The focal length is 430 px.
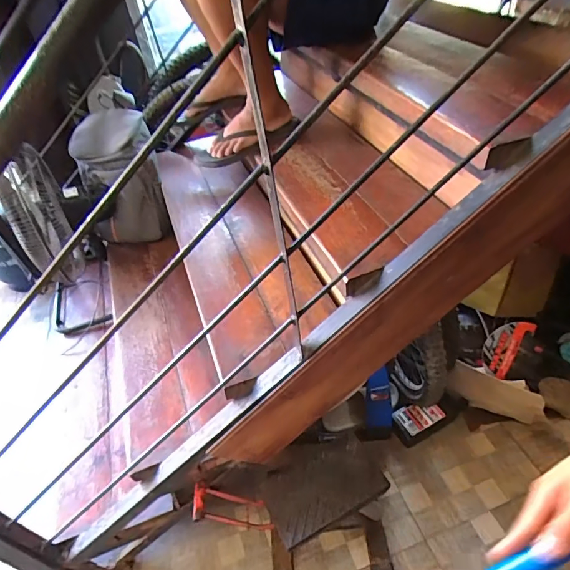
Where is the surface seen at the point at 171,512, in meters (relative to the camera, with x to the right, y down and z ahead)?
(-0.278, 0.561, 1.050)

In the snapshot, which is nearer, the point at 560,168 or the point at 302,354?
the point at 560,168

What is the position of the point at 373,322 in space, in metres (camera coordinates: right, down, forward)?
(0.162, 0.068, 0.786)

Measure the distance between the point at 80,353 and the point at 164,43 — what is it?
1.355 m

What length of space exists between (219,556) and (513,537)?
0.942 metres

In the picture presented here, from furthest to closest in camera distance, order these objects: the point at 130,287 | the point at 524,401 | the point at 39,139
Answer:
the point at 39,139 → the point at 130,287 → the point at 524,401

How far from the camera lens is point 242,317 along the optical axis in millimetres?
982

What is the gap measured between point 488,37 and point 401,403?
118.1cm

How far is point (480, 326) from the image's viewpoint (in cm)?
132.4

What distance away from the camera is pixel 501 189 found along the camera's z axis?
67.3 centimetres

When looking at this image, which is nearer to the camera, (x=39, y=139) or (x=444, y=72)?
(x=444, y=72)

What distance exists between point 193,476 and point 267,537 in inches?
14.99

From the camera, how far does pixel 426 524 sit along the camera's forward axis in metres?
1.139

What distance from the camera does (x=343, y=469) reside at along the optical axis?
1.014 metres

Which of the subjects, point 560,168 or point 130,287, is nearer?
point 560,168

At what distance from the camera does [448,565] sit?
41.89 inches

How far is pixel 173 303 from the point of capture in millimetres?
1332

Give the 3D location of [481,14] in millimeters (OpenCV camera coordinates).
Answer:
(601, -826, 1304)

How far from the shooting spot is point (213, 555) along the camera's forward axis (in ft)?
3.772

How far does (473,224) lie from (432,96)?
0.981ft

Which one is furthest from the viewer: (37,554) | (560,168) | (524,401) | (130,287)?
(130,287)

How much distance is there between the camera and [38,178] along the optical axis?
4.320 ft

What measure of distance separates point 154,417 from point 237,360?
11.82 inches
